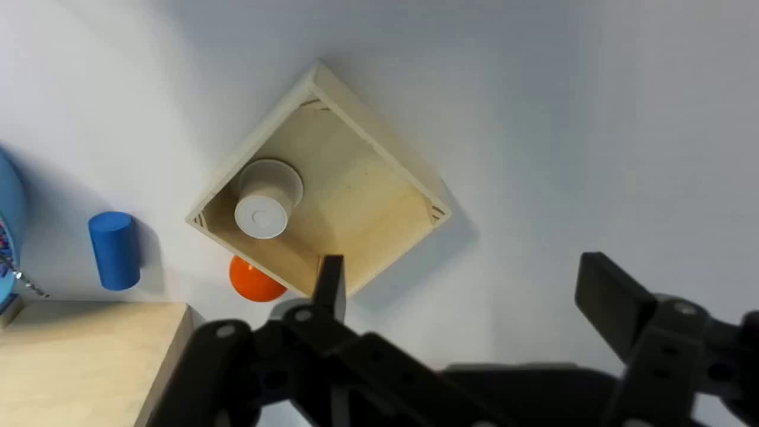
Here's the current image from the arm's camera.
I need to know which of the orange ball near (x=256, y=281) and the small white cup near (x=269, y=190) is farther from the camera.
orange ball

How far off is the small wooden box near (x=367, y=196) from whoever took this picture, in centimetres? Digits only.
35.8

Let me check the distance from the orange ball near (x=256, y=281) to the blue cylinder near (x=115, y=252). [centimetres] Digits only.
11.4

How wide should I open the fingers to get around the small white cup near (x=269, y=190), in centimetres? Digits only.
4.4

